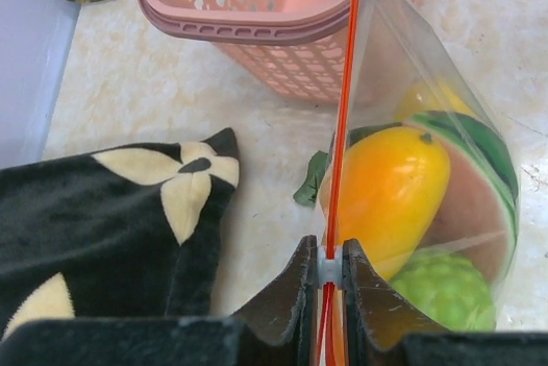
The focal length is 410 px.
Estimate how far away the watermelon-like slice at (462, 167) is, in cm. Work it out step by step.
Physical size ≈ 9.5 cm
Endpoints: (456, 114), (474, 265)
Apparent size = sqrt((474 - 456)^2 + (265 - 114)^2) = 152 px
Distance = focal length * physical size / apparent size = 410 * 9.5 / 152 = 25.6 cm
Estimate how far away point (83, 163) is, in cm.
36.1
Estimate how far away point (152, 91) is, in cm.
51.4
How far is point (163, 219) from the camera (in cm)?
34.0
